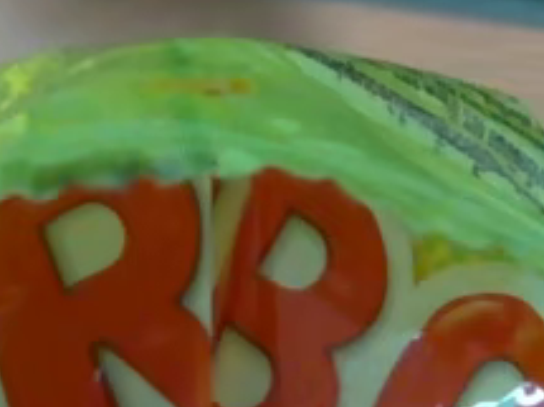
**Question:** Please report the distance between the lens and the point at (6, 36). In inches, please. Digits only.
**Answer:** 10.6

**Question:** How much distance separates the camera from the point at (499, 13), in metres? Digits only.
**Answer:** 0.322

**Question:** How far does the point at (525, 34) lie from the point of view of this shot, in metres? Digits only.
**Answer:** 0.327

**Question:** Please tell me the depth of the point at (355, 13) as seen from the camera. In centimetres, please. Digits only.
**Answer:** 30.5

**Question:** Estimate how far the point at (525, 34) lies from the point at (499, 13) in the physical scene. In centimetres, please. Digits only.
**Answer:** 1.4

